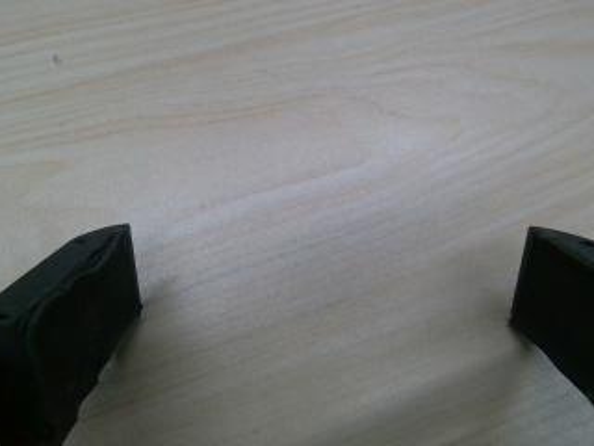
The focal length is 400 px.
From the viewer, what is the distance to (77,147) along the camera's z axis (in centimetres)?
12.1

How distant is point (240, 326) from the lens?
99mm

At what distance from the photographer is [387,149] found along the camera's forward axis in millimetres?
122

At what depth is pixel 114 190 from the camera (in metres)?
0.115

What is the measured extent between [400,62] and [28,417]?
0.138 meters

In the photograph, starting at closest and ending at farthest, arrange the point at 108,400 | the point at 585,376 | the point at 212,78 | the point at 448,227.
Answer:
the point at 585,376, the point at 108,400, the point at 448,227, the point at 212,78

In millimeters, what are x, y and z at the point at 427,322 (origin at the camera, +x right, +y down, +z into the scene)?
(32, 25, 100)

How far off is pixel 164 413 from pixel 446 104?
119 mm

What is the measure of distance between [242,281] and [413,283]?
44mm

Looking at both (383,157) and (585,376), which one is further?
(383,157)

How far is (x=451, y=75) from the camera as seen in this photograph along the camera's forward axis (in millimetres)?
136

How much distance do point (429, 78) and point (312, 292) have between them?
83mm

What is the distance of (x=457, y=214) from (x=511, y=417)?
0.051m

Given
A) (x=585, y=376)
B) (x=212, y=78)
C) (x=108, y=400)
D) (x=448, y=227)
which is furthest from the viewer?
(x=212, y=78)

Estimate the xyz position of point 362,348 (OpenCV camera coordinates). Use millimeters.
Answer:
(16, 30, 97)

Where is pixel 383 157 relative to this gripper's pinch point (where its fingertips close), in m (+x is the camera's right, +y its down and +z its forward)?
(0.018, -0.027, 0.007)

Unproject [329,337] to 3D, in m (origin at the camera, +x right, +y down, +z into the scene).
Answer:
(0.008, 0.028, 0.098)

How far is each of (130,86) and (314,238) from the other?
81 mm

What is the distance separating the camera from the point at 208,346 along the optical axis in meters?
0.097

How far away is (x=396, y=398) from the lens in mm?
93

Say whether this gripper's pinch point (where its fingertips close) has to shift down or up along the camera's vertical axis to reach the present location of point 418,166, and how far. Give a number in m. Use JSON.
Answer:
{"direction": "up", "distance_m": 0.024}

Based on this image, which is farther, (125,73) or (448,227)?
(125,73)

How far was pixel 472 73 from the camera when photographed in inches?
5.36

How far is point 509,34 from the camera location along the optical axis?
0.474 ft

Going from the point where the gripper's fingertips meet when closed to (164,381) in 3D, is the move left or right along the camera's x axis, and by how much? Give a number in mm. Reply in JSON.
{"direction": "left", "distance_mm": 38}

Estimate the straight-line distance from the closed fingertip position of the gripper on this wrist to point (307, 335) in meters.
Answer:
0.026

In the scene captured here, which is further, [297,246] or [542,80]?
[542,80]
